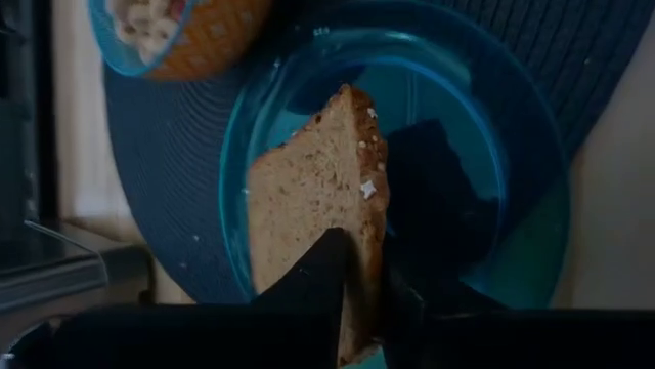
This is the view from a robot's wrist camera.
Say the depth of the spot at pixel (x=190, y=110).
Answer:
Along the camera's viewing axis, the spot at pixel (x=190, y=110) is 226 millimeters out.
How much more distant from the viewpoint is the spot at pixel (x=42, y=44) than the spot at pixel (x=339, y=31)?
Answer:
How much farther the spot at pixel (x=42, y=44) is than the spot at pixel (x=339, y=31) from the camera: 257 millimeters.
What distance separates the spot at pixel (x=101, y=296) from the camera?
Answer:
The camera is separated from the spot at pixel (x=101, y=296) by 241 millimeters.
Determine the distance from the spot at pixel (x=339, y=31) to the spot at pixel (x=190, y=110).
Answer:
The distance separating the spot at pixel (x=339, y=31) and the spot at pixel (x=190, y=110) is roughly 127 millimeters.
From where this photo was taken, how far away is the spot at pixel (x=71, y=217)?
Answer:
Along the camera's viewing axis, the spot at pixel (x=71, y=217) is 386 millimeters out.
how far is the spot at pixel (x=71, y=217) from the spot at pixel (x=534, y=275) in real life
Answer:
Straight-line distance, the spot at pixel (x=534, y=275) to the spot at pixel (x=71, y=217): 464 millimeters.
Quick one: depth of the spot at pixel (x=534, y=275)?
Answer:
The depth of the spot at pixel (x=534, y=275) is 110 millimeters.
